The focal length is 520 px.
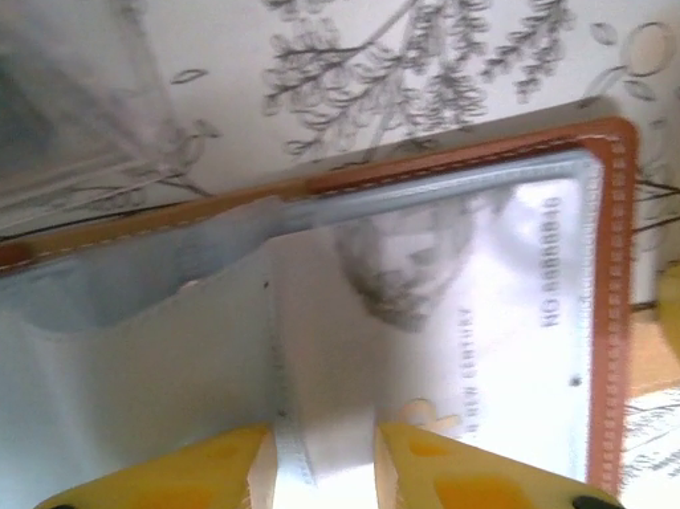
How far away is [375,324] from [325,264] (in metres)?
0.014

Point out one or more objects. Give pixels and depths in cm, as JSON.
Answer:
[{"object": "card holder", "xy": [607, 257], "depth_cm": 9.9}, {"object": "tray", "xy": [19, 137], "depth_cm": 7.2}, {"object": "credit card", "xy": [329, 469], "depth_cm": 9.9}]

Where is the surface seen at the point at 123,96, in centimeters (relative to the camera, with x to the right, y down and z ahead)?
(-3.2, -2.3, 7.4)

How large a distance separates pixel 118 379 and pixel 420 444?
0.165ft

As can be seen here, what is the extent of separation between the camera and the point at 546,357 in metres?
0.100

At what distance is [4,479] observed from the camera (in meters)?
0.086

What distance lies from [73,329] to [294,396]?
39mm

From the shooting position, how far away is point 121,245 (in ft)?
0.260

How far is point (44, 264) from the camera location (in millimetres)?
78

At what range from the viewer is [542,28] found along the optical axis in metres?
0.086

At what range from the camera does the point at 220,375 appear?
87 millimetres

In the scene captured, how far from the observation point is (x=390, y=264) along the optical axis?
0.284ft

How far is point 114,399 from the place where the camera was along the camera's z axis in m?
0.085

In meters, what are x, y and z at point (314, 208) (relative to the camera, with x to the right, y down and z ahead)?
(-0.004, -0.007, 0.084)

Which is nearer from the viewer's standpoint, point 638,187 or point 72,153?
point 72,153

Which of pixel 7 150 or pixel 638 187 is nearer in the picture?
pixel 7 150

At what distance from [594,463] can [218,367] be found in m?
0.088
